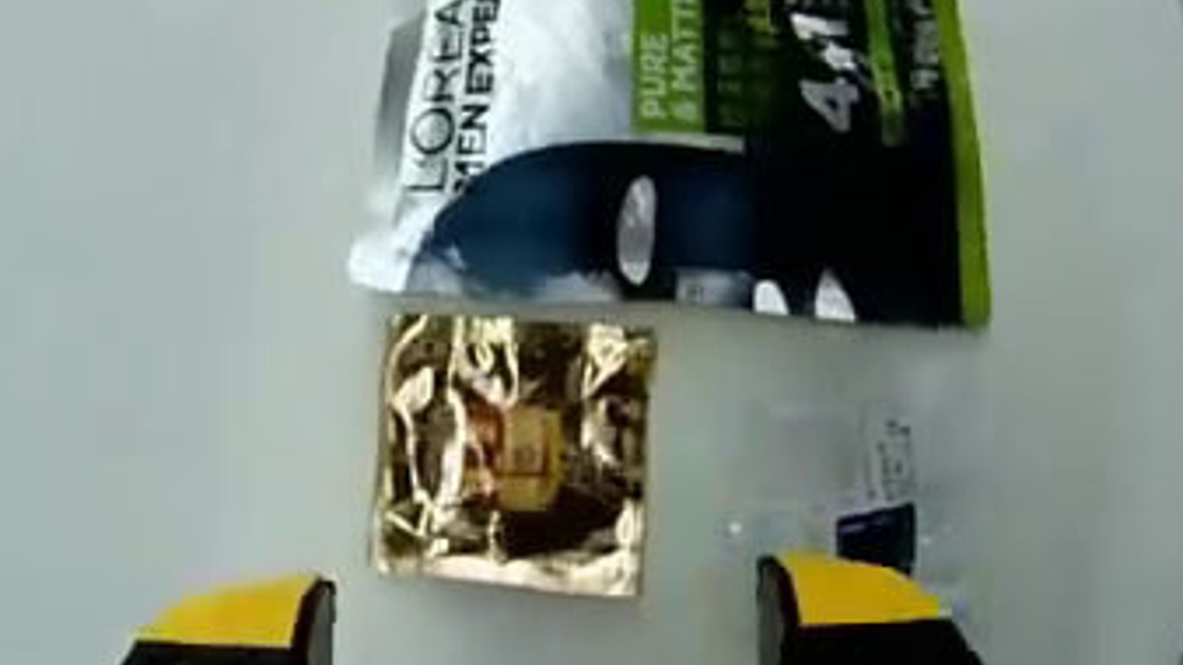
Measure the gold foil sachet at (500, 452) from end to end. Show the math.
True size ≈ 6.2 cm
Edge pixels: (381, 445), (646, 462)
Apparent size = √((646 − 381)² + (462 − 445)²) = 266 px
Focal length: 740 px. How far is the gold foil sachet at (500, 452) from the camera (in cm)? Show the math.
Depth = focal length × true size ÷ apparent size = 740 × 6.2 ÷ 266 = 17.2 cm
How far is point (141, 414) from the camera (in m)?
0.179
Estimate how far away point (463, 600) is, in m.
0.159
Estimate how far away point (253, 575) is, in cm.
16.6
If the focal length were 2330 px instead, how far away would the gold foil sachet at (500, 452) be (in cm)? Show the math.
Depth = focal length × true size ÷ apparent size = 2330 × 6.2 ÷ 266 = 54.3 cm
